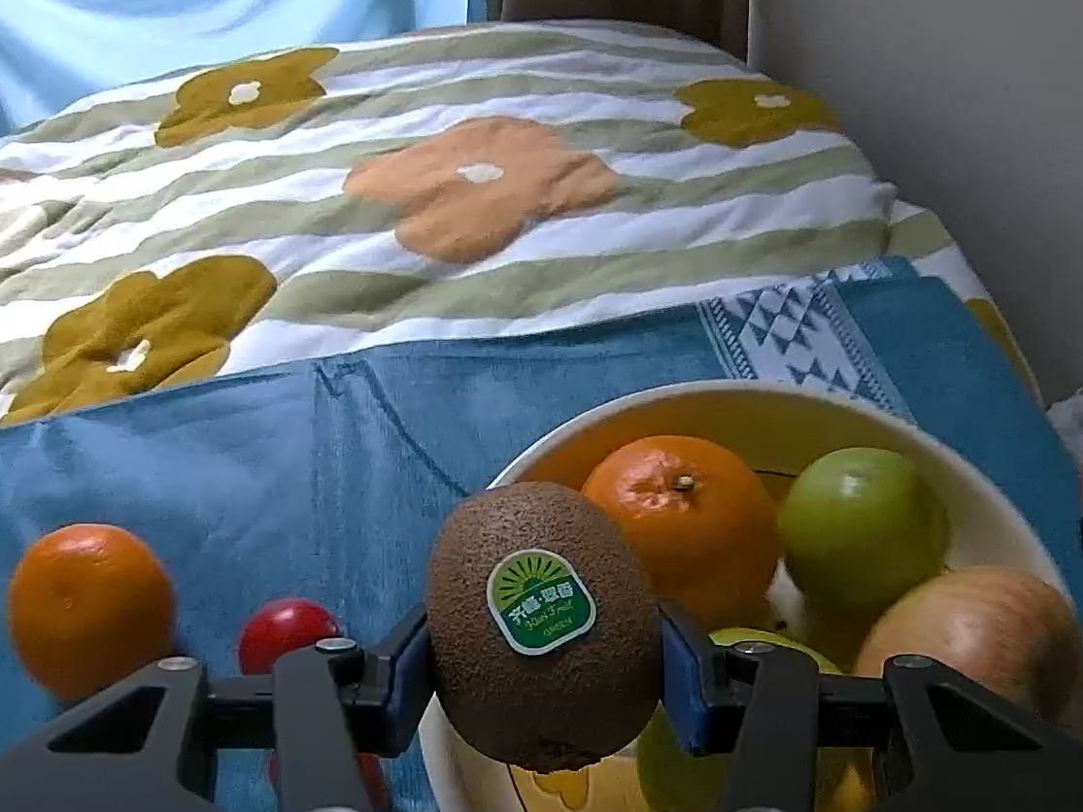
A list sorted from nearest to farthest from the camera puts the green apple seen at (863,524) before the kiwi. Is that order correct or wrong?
wrong
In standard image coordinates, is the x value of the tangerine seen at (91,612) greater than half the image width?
no
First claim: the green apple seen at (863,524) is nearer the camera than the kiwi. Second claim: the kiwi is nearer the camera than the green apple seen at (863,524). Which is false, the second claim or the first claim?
the first claim
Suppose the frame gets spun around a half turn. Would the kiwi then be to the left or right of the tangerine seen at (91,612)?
left
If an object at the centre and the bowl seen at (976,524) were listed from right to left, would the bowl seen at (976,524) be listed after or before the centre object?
before
